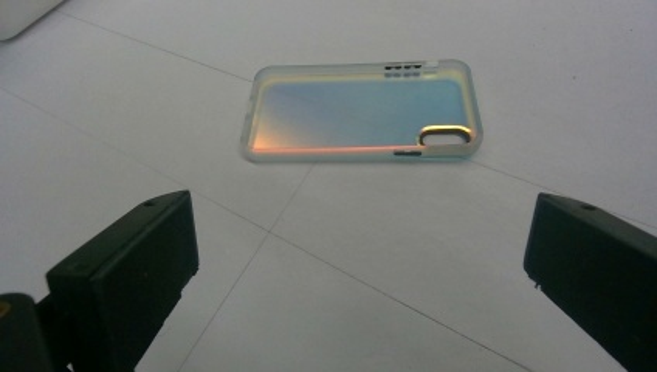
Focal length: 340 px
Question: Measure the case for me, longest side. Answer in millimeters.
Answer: approx. 156 mm

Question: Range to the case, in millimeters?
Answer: approx. 227 mm

